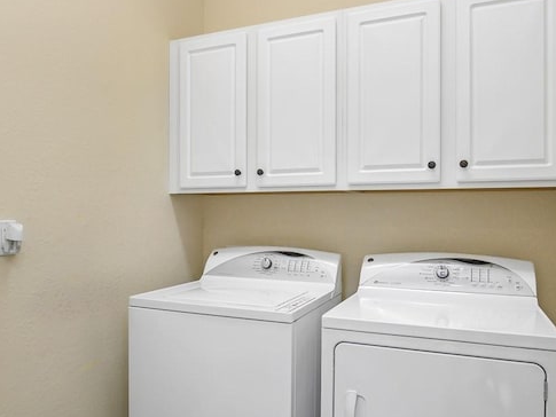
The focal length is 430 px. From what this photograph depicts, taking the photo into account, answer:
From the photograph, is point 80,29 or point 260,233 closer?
point 80,29

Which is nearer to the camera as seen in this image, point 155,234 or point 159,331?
point 159,331

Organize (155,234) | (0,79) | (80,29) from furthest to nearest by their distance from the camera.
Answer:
(155,234) > (80,29) > (0,79)

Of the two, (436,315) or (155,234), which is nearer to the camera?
(436,315)

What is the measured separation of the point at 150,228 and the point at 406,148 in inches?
45.5

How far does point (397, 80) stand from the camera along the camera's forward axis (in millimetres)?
1636

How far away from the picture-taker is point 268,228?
2216 millimetres

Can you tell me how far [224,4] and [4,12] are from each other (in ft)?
3.97

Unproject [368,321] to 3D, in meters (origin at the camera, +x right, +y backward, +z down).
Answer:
(0.28, -1.34, 0.35)

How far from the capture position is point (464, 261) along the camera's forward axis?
5.63 ft

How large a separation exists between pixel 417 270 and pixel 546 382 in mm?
658

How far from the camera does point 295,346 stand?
143cm

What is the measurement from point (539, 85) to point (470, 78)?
8.6 inches

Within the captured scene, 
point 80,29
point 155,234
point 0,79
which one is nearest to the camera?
point 0,79

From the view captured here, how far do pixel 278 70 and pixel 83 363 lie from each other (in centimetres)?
140

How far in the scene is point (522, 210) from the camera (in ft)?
5.74

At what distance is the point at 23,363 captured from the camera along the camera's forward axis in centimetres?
144

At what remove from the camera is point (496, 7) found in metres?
1.50

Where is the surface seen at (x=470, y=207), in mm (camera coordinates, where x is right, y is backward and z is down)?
(821, -1827, -2)

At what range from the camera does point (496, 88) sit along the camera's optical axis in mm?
1491

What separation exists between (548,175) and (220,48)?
1414 millimetres

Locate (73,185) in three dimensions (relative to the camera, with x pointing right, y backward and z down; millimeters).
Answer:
(-740, -1602, -85)

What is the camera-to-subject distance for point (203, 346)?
1.55m
